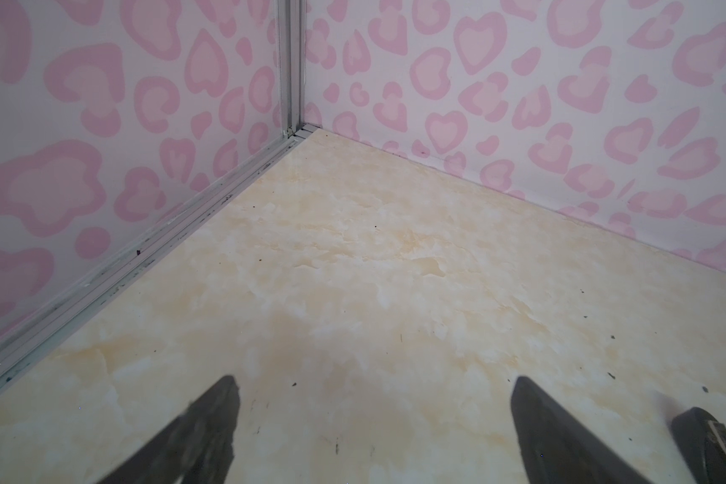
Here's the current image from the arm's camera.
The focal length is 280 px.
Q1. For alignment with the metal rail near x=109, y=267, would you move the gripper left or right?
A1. left

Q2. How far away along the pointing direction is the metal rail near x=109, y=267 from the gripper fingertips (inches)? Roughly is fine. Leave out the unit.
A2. 8

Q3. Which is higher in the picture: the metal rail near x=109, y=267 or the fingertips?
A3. the metal rail near x=109, y=267

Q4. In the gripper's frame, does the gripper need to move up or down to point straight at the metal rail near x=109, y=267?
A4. down

